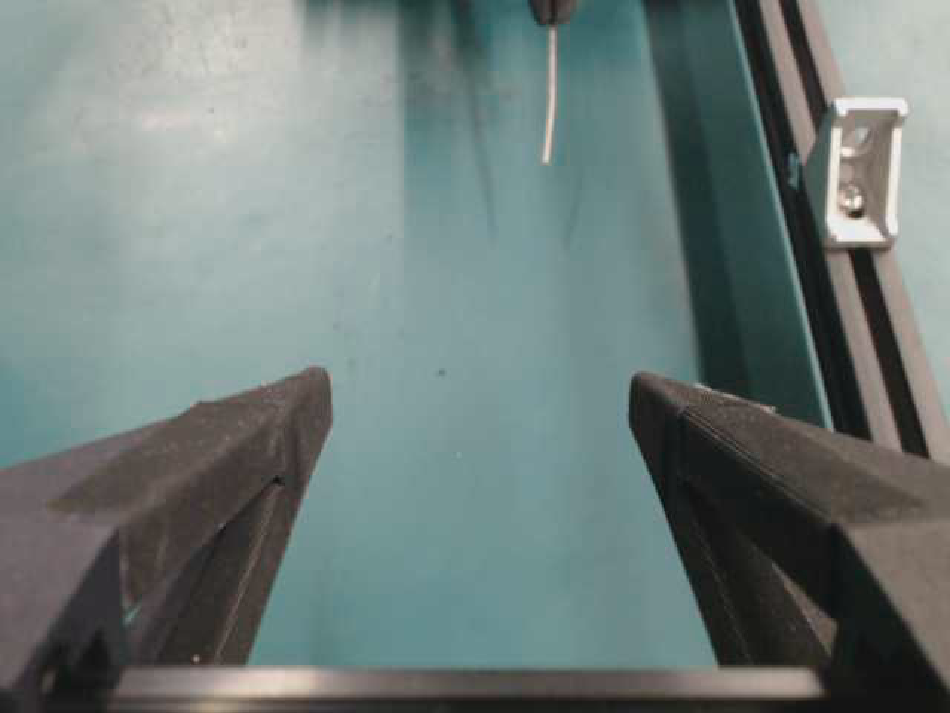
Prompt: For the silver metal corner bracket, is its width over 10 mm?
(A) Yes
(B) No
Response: (A)

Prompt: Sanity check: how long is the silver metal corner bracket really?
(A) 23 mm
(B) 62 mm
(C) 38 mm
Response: (C)

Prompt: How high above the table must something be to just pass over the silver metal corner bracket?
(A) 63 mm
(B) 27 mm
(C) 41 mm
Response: (A)

